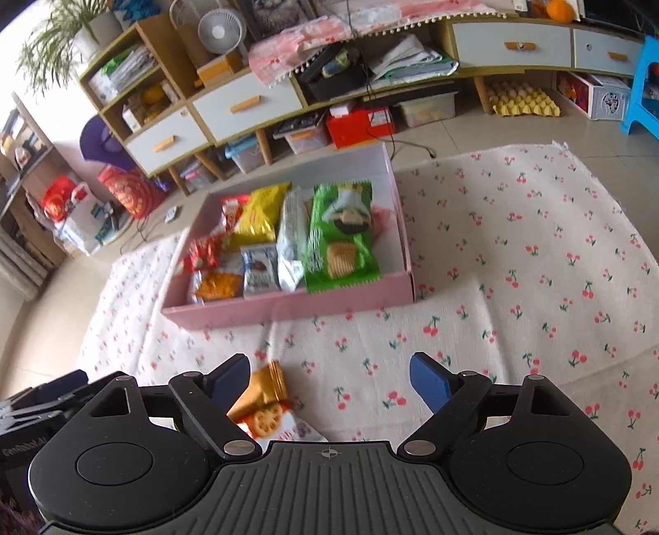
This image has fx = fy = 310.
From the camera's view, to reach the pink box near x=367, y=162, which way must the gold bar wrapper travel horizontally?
Right

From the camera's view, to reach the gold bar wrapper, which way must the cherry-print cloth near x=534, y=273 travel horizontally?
Left

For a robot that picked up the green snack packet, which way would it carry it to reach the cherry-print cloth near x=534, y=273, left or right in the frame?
Right

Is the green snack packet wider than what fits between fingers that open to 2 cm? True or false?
True

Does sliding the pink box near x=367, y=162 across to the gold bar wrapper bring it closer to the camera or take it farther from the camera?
Closer

